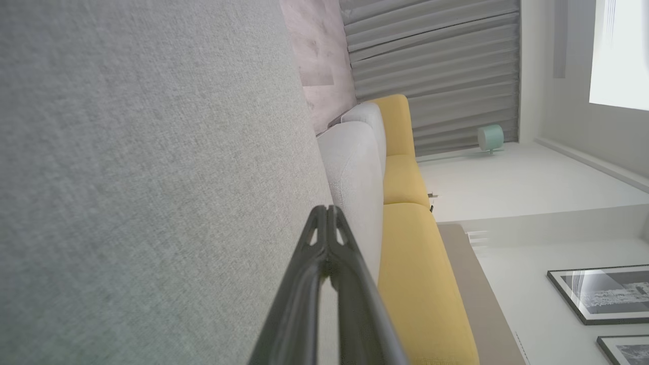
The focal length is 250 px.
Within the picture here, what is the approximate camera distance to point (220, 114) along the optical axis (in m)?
0.166

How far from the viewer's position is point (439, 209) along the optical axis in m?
2.132

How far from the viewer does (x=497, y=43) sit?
2.922m

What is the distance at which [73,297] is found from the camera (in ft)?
0.278

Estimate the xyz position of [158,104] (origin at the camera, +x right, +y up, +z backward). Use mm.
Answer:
(-84, 45, -124)

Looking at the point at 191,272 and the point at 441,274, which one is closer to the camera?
the point at 191,272

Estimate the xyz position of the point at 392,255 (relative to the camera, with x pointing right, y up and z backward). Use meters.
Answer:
(0.335, -0.306, -1.215)

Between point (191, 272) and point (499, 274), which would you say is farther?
point (499, 274)

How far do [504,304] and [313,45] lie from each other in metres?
2.101

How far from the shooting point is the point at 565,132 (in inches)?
106.18

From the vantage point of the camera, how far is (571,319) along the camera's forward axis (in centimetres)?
129.7

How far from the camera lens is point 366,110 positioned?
209.2cm

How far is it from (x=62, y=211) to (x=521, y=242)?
2.424 meters

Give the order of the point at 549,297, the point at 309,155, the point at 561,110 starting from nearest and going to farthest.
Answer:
the point at 309,155
the point at 549,297
the point at 561,110

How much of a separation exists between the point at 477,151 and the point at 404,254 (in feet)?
9.235

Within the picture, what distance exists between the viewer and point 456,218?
76.39 inches

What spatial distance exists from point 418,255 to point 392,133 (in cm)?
194.7

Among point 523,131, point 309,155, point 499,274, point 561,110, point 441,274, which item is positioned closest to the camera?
point 309,155

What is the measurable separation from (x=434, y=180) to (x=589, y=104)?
64.23 inches

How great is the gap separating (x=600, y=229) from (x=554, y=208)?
0.350m

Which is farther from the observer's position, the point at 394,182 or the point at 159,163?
the point at 394,182

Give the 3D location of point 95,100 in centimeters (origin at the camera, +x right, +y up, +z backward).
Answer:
(-9.4, 3.8, -9.8)

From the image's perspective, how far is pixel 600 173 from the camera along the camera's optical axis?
2072 mm
